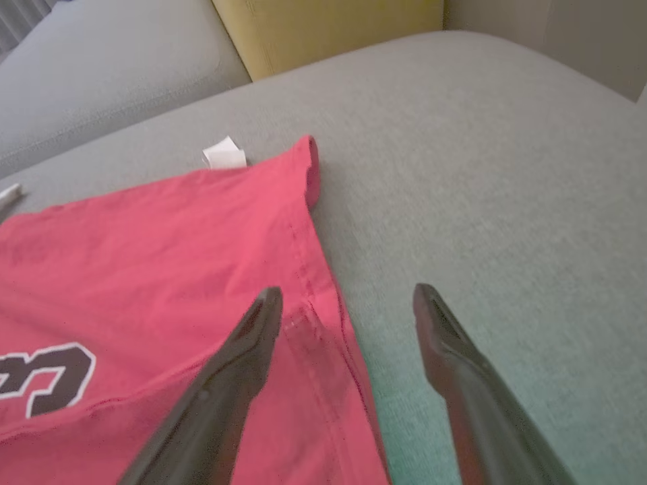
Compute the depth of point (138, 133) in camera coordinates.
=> Estimated at 33.4 cm.
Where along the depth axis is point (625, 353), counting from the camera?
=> About 13.3 cm.
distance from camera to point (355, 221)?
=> Close to 20.1 cm.
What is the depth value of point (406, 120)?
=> Looks like 26.0 cm.
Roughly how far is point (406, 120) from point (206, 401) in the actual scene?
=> They're about 24.6 cm apart.
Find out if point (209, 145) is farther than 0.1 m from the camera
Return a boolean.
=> True
